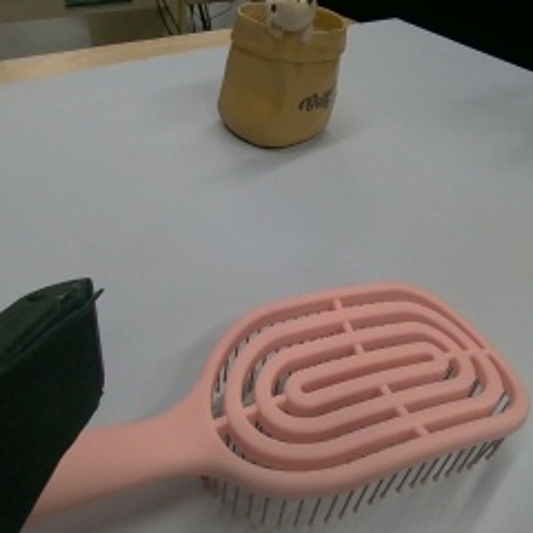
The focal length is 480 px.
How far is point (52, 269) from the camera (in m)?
0.222
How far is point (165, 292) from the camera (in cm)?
22.2
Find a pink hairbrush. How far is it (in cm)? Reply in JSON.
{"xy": [356, 396], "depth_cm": 15.6}
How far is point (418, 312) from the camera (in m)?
0.191
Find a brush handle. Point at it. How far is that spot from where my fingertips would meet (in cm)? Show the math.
Where the fingertips would meet: at (321, 298), depth: about 11.4 cm
Brush handle: at (134, 454), depth: about 13.9 cm
Forward = object depth - fingertip depth = 13.9 - 11.4 = 2.5 cm
Right of the fingertips: about -5.2 cm
Down from the fingertips: about 4.7 cm
Distance = sqrt(forward^2 + right^2 + down^2) = sqrt(2.5^2 + (-5.2)^2 + 4.7^2) = 7.4 cm
